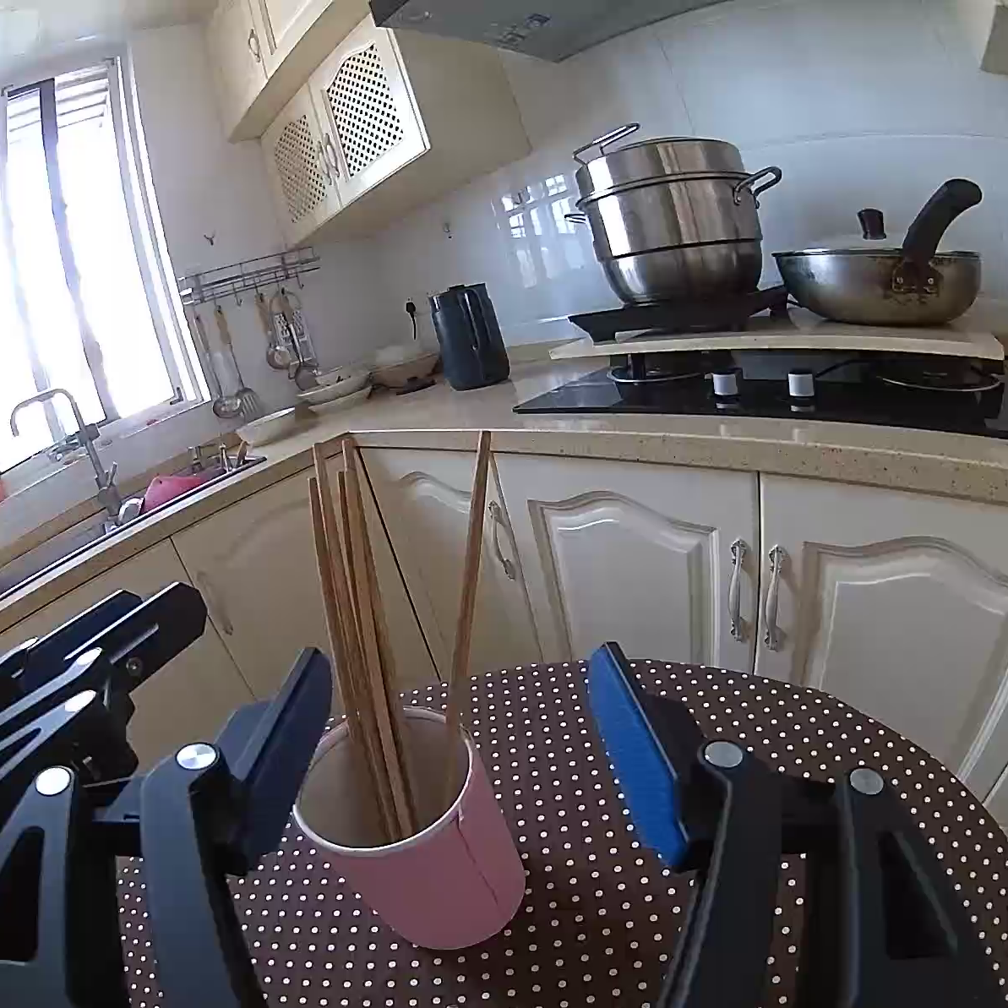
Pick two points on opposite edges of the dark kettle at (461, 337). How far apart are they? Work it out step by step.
True size ~ 13.7 cm
Edge pixels: (439, 342), (499, 329)
Apparent size = sqrt((499 - 439)**2 + (342 - 329)**2) = 61 px
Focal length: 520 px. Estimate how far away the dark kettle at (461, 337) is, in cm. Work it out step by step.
Distance from the camera = focal length * true size / apparent size = 520 * 13.7 / 61 = 116.8 cm
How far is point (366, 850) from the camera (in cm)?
15.9
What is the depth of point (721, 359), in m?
0.651
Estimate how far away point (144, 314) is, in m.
1.288
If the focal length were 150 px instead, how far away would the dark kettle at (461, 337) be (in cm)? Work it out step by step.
Distance from the camera = focal length * true size / apparent size = 150 * 13.7 / 61 = 33.7 cm
